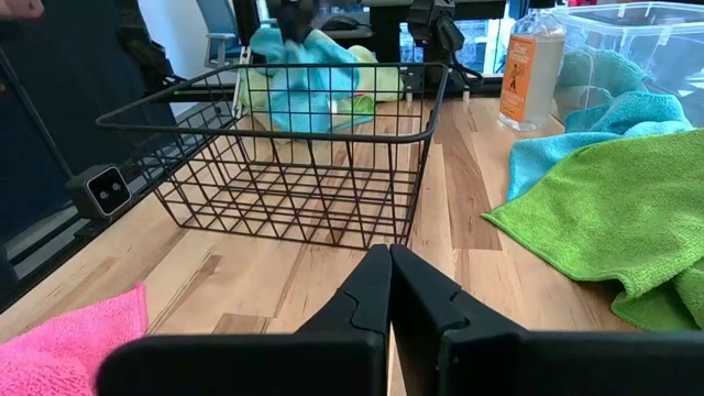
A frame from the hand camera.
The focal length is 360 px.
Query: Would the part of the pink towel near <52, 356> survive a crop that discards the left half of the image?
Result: No
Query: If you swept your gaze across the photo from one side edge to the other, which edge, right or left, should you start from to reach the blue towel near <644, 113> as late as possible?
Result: Left
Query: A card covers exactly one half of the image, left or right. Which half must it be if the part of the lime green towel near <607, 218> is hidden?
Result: Right
